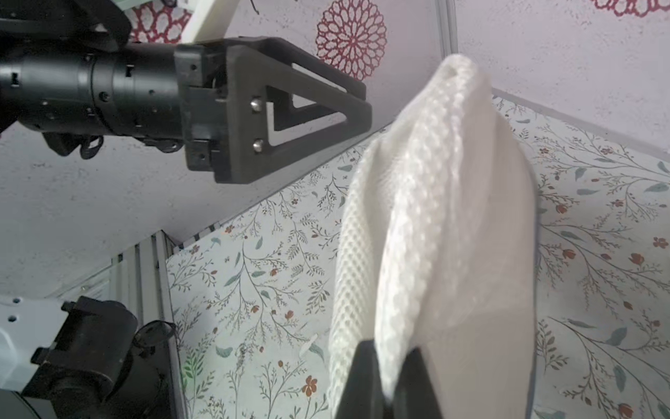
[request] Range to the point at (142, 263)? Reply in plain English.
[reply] It's about 70.4 centimeters away.
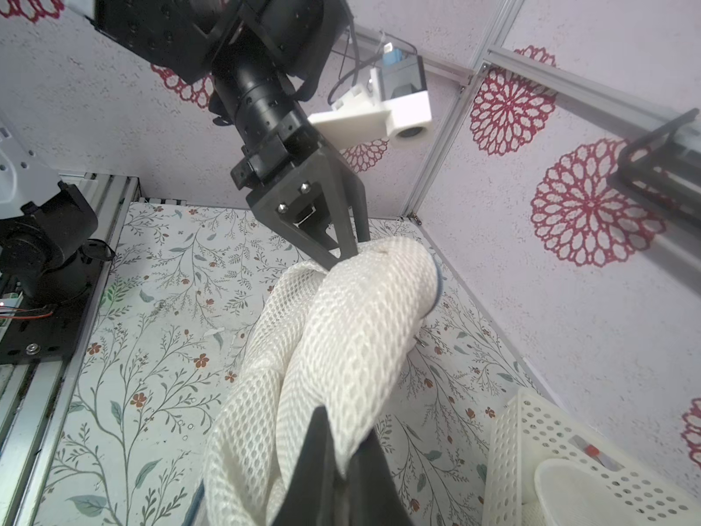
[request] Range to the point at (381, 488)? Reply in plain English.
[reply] It's about 6.5 centimeters away.
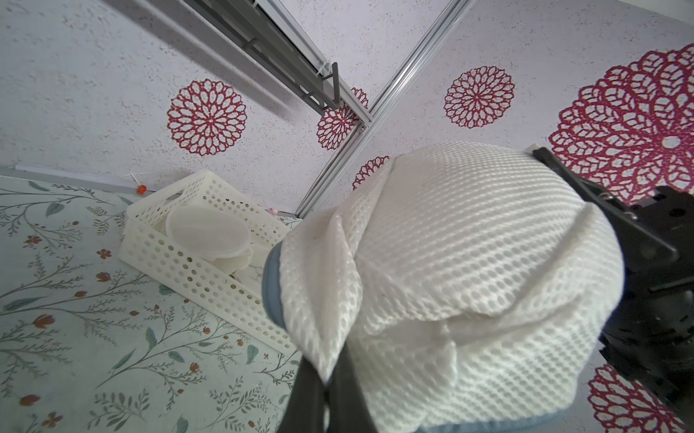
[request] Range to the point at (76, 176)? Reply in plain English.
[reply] It's about 40.7 centimeters away.
